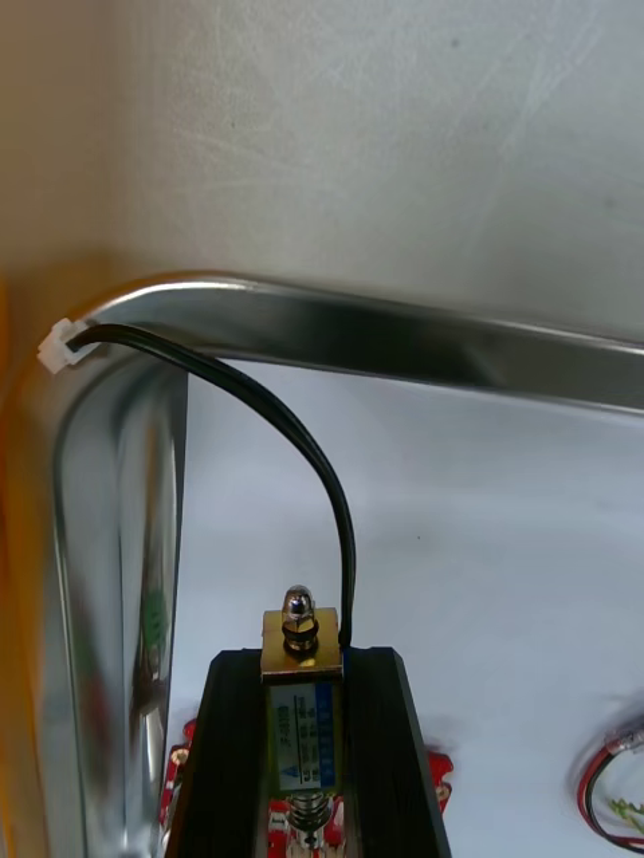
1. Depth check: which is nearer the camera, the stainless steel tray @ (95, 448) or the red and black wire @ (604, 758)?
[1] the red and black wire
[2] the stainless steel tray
[2] the stainless steel tray
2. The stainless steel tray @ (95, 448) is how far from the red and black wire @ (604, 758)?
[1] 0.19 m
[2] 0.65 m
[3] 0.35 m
[1] 0.19 m
